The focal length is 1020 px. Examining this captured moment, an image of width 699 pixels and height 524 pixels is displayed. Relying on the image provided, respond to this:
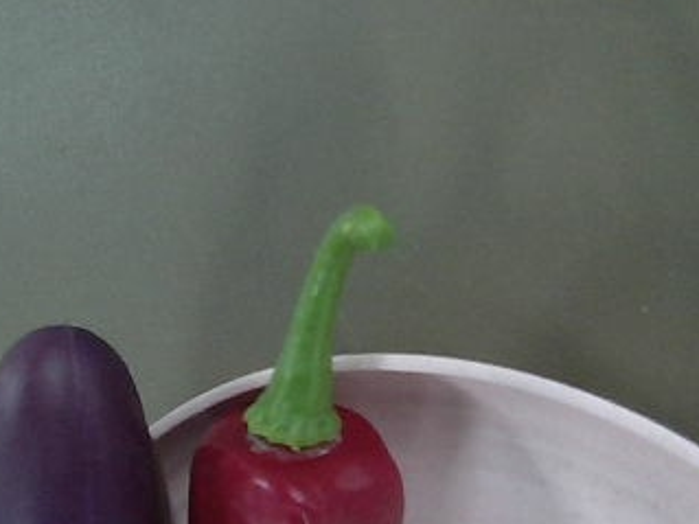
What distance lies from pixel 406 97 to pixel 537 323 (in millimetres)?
54

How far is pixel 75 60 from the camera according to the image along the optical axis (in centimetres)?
25.1

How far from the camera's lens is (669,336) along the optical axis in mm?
200

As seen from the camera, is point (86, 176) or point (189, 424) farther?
point (86, 176)

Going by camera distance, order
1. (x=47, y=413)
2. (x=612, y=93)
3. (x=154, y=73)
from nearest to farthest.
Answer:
(x=47, y=413) → (x=612, y=93) → (x=154, y=73)

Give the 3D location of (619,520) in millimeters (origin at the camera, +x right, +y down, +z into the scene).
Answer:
(51, 49, 198)

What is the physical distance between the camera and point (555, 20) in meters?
0.205

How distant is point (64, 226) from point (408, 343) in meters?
0.096

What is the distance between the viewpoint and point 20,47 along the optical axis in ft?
0.843

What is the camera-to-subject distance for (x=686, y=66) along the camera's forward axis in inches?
7.74

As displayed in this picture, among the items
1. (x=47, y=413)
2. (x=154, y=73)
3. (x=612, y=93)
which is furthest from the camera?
(x=154, y=73)

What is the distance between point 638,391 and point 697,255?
0.028 meters

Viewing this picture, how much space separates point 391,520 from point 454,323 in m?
0.045

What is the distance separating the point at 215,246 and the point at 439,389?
0.072 metres

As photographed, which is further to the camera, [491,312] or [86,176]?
[86,176]

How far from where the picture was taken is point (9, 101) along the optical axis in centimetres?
26.0

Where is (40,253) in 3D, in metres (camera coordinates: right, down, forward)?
(-0.081, -0.003, 0.260)

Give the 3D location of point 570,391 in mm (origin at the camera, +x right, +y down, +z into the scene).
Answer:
(37, 22, 178)

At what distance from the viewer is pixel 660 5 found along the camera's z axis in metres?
0.198

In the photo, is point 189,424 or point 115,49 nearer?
point 189,424

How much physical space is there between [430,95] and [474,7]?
0.019 m

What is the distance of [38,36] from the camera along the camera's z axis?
0.835 ft

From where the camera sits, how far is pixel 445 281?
0.712 feet
